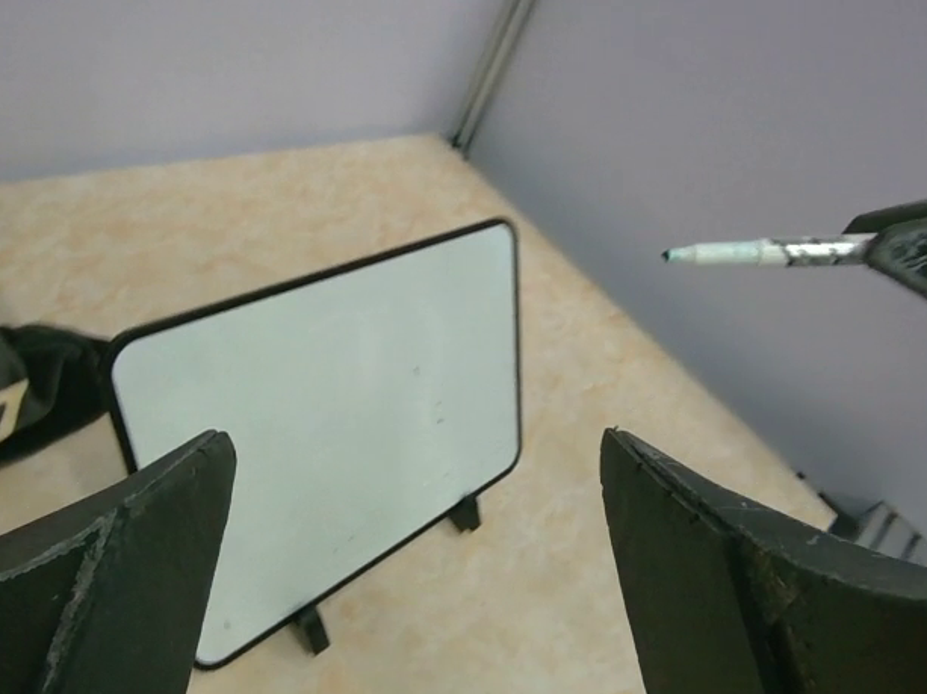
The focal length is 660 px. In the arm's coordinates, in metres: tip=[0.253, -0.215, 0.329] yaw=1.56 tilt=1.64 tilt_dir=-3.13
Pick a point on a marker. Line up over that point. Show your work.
Marker: at (771, 250)
Where the gripper would land: below the picture
Offset right in the picture ≈ 0.115 m
Offset up in the picture ≈ 0.088 m
Picture right, in the arm's axes = (cos(yaw), sin(yaw)) = (cos(1.56), sin(1.56)) = (0.011, 1.000)
Picture up, in the arm's axes = (-sin(yaw), cos(yaw)) = (-1.000, 0.011)
Move = offset right × picture right + offset up × picture up = 0.115 × (0.011, 1.000) + 0.088 × (-1.000, 0.011) = (-0.087, 0.116) m
New position = tip + move = (0.253, -0.215) + (-0.087, 0.116) = (0.166, -0.099) m
Distance to move = √((-0.087)² + 0.116²) = 0.145 m
Lined up before the move (within 0.02 m)? 0.145 ≥ 0.02, so no
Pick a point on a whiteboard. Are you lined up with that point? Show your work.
Whiteboard: at (350, 369)
Where the gripper would land: below the picture
Offset right in the picture ≈ 0.013 m
Offset up in the picture ≈ 0.181 m
Picture right, in the arm's axes = (cos(yaw), sin(yaw)) = (cos(1.56), sin(1.56)) = (0.011, 1.000)
Picture up, in the arm's axes = (-sin(yaw), cos(yaw)) = (-1.000, 0.011)
Move = offset right × picture right + offset up × picture up = 0.013 × (0.011, 1.000) + 0.181 × (-1.000, 0.011) = (-0.181, 0.015) m
New position = tip + move = (0.253, -0.215) + (-0.181, 0.015) = (0.072, -0.200) m
Distance to move = √((-0.181)² + 0.015²) = 0.182 m
Lined up (within 0.02 m)? 0.182 ≥ 0.02, so no
